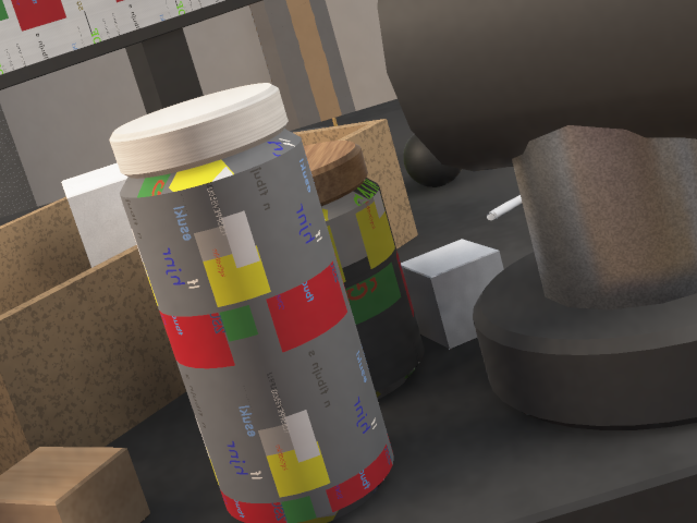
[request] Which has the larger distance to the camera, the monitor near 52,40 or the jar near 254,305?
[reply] monitor
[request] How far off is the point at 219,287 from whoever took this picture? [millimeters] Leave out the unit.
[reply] 358
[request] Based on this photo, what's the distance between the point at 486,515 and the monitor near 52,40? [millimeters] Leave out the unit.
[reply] 720
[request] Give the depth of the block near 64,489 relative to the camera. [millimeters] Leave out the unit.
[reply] 399
